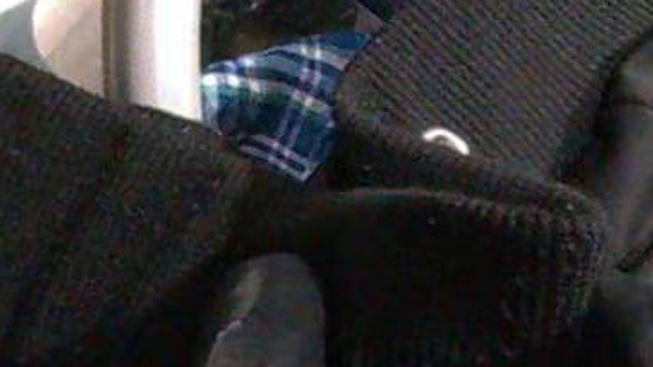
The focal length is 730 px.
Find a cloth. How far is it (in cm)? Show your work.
Position in the image: (265, 98)
Edge pixels: (209, 67), (329, 106)
Apparent size = sqrt((329 - 209)**2 + (106 - 67)**2) = 126 px
Real size ~ 2.1 cm
Distance from the camera = focal length * real size / apparent size = 730 * 2.1 / 126 = 12.2 cm
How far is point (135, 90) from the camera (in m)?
0.111
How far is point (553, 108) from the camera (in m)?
0.133
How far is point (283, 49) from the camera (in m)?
0.125
